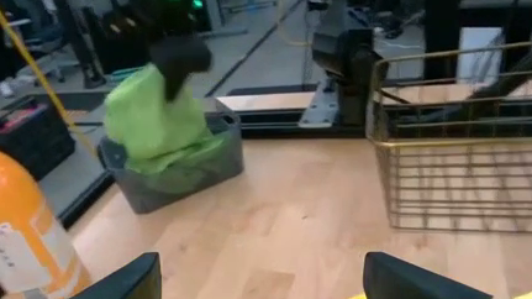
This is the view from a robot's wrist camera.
<question>If a pan meant to centre the orange spray bottle at x=1, y=215 went the right way but far too far, which edge of the view would the orange spray bottle at x=1, y=215 drift toward, right or left? Return JSON.</question>
<answer>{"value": "right"}</answer>
<question>Is it false that the cloth at x=157, y=127 sits left of the photo's centre? Return JSON.</question>
<answer>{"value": "no"}</answer>
